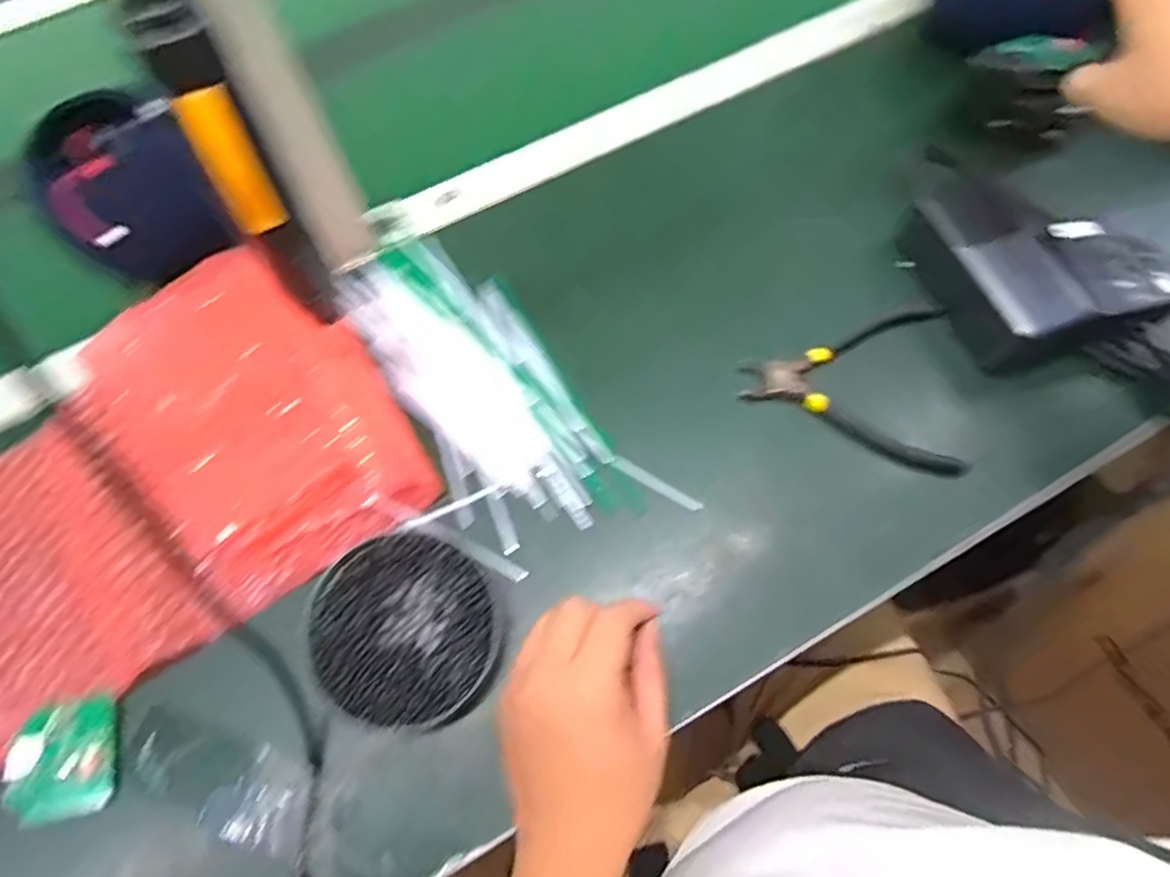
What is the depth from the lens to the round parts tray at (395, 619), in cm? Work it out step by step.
Edges: (406, 530), (406, 728)
Actual span parallel to the image plane ~ 11.7 cm
Span in pixels = 728 - 530 = 198 px
Focal length ~ 670 px
Depth = focal length * actual span / span in pixels = 670 * 11.7 / 198 = 39.6 cm
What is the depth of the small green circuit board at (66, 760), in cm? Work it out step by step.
Edges: (59, 703), (59, 822)
Actual span parallel to the image plane ~ 6.7 cm
Span in pixels = 822 - 703 = 119 px
Depth = focal length * actual span / span in pixels = 670 * 6.7 / 119 = 37.7 cm
